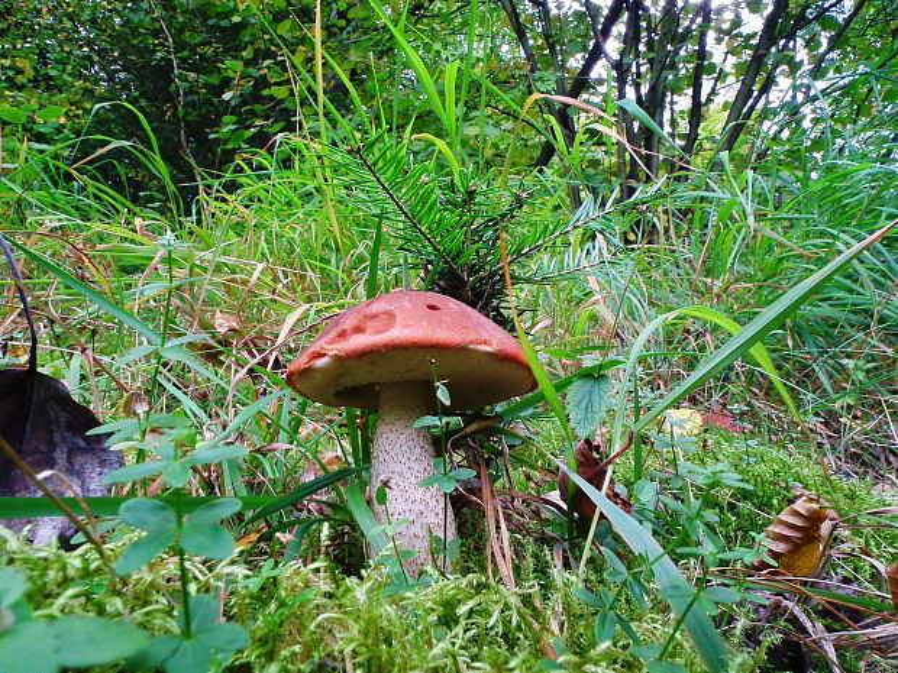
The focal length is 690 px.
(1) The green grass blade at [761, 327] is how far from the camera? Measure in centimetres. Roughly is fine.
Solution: 29 centimetres.
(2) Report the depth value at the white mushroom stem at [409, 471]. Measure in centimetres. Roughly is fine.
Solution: Somewhere near 38 centimetres.
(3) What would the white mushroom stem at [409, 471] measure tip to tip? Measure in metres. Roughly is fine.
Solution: 0.11 metres, roughly.
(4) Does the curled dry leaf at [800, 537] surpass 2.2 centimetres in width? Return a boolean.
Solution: true
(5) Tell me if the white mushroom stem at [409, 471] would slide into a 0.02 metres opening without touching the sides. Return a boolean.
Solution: false
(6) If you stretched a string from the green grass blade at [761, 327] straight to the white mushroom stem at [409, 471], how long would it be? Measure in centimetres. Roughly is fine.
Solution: ~19 centimetres
